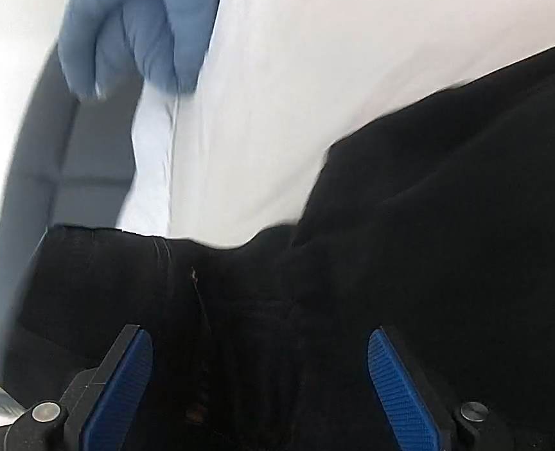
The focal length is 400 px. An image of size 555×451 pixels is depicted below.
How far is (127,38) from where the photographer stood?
0.852 m

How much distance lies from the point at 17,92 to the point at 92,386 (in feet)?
7.817

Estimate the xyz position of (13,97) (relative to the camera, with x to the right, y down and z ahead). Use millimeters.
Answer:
(-1486, -740, 1790)

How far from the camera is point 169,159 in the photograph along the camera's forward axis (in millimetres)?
1170

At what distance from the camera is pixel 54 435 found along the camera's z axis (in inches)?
2.46

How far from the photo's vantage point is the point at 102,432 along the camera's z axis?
7.1 cm

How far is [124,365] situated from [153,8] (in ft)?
2.983

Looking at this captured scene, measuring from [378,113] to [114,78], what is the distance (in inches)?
38.67

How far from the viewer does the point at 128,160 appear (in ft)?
5.468

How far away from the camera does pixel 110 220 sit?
161.0cm

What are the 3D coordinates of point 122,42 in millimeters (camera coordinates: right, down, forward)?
(-386, -464, 864)

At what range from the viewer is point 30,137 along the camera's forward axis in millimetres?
1574

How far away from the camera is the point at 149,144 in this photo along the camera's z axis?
129.3 cm

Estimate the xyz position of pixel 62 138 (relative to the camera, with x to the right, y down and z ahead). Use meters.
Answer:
(-0.999, -0.414, 1.624)

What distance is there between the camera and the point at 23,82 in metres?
1.831
